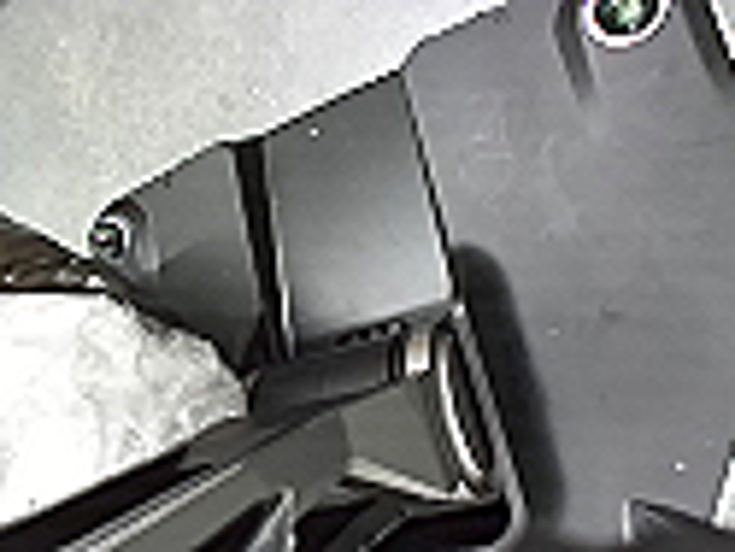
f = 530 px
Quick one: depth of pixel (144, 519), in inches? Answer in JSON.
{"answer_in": 7.0}
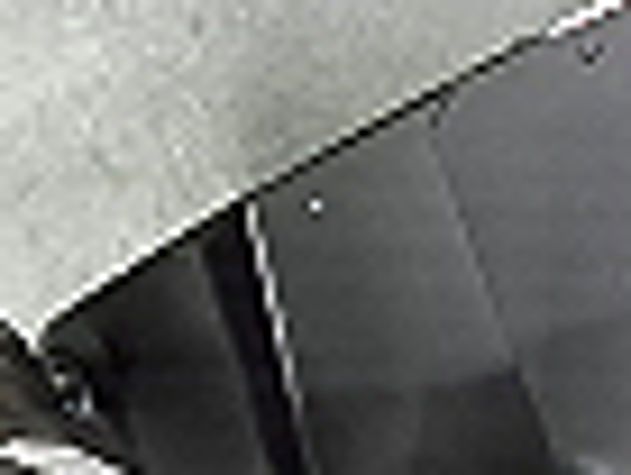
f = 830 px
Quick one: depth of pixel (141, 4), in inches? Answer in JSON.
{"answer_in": 34.9}
